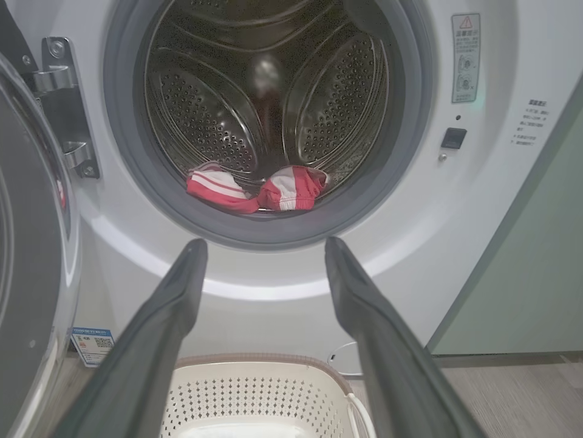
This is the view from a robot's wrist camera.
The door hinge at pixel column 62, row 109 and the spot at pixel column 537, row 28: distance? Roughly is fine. 46 centimetres.
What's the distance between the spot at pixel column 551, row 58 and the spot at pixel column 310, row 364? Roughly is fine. 47 centimetres.
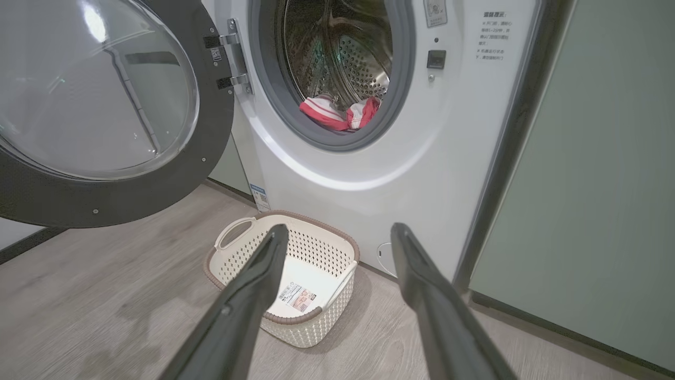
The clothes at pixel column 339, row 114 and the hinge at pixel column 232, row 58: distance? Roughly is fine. 26 centimetres.
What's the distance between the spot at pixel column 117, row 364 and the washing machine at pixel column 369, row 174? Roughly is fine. 68 centimetres.
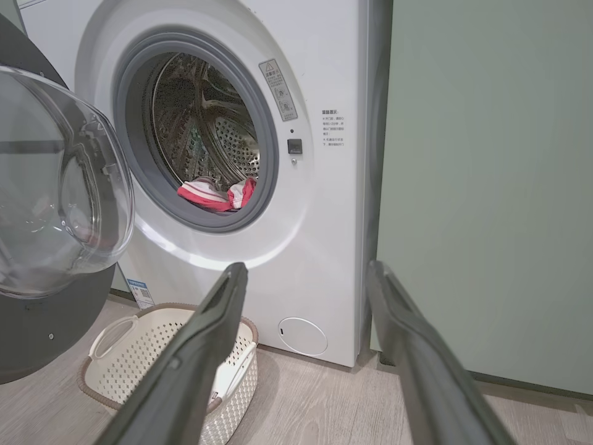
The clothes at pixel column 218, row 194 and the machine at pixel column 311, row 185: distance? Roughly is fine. 28 centimetres.
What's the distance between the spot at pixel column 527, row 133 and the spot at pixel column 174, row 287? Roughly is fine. 74 centimetres.
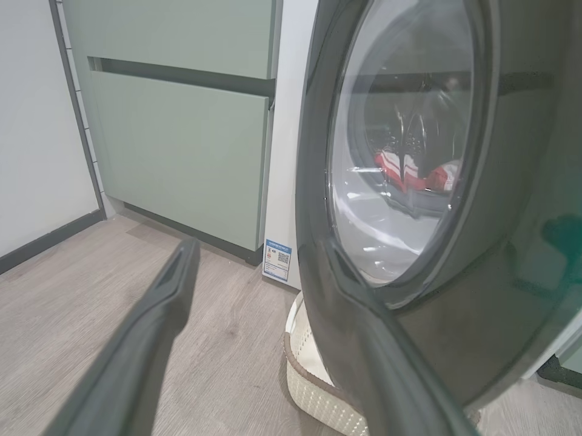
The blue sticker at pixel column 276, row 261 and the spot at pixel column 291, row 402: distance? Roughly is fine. 32 centimetres.
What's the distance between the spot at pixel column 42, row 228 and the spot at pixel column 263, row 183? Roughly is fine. 71 centimetres.
